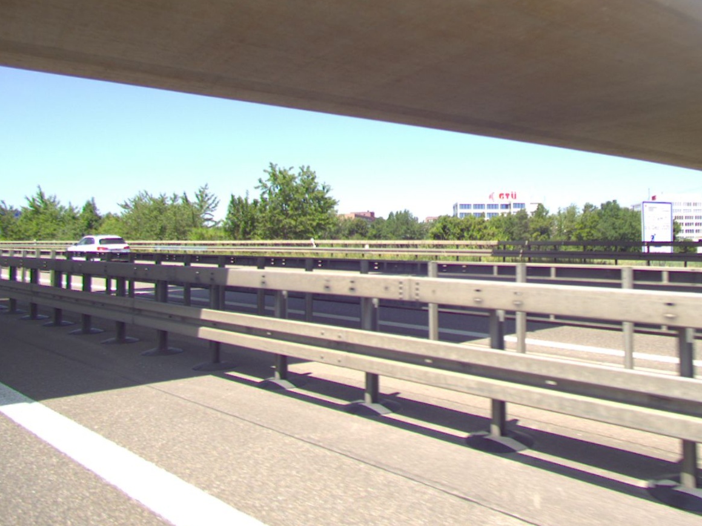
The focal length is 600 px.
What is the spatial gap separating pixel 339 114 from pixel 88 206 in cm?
6011

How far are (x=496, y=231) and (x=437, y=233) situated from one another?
124 inches

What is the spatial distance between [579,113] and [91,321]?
14.7 meters

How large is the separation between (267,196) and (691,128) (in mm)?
29590

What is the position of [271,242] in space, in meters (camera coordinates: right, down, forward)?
(-5.67, -1.49, 44.81)

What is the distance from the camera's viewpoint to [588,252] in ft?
76.0

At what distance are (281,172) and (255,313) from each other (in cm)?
3108

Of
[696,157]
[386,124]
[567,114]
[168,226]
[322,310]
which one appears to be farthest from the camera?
[168,226]

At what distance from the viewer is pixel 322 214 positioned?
4391 cm

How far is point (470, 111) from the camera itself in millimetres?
18316

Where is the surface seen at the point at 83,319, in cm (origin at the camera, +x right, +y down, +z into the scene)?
(-502, 102, 1229)

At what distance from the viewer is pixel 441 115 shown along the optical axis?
1896 cm

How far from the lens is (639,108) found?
17.5 m

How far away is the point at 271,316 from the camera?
12.3 meters

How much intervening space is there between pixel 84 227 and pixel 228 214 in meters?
30.2

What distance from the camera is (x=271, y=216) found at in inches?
1711

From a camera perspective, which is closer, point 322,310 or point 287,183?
point 322,310

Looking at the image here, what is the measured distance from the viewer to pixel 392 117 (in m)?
19.0

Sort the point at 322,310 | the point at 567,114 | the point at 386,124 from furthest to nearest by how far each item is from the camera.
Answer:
1. the point at 386,124
2. the point at 567,114
3. the point at 322,310

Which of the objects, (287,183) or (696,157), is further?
(287,183)

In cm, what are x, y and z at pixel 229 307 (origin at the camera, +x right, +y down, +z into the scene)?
(-266, 95, 1405)

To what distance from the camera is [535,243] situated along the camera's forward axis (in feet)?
82.9

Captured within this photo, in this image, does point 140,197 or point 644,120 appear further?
point 140,197
